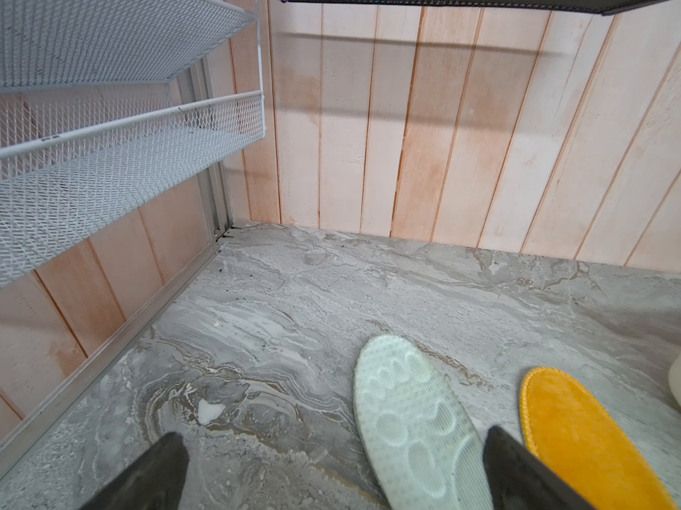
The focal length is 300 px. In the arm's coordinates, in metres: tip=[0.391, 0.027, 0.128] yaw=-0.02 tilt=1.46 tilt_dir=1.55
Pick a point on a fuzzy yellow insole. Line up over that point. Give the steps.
Fuzzy yellow insole: pixel (573, 436)
Where the gripper would land: below the image
Gap right in the image ≈ 0.173 m
Gap up in the image ≈ 0.067 m
Image right, in the arm's axes = (cos(yaw), sin(yaw)) = (cos(-0.02), sin(-0.02)) = (1.000, -0.020)
Image up, in the arm's axes = (-sin(yaw), cos(yaw)) = (0.020, 1.000)
Move = gap right · image right + gap up · image up = 0.173 · (1.000, -0.020) + 0.067 · (0.020, 1.000) = (0.174, 0.064) m
Goal = tip + move = (0.391, 0.027) + (0.174, 0.064) = (0.565, 0.091) m
Length of the move = √(0.174² + 0.064²) = 0.185 m
Lined up already (within 0.02 m)? 0.185 ≥ 0.02, so no
